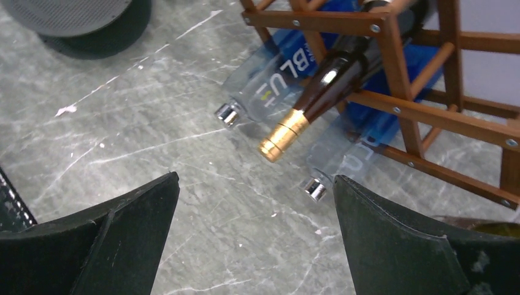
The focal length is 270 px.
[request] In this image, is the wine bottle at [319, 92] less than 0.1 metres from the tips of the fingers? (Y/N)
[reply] N.
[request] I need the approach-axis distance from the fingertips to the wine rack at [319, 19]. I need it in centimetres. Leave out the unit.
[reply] 20.3
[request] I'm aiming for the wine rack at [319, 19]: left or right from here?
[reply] right
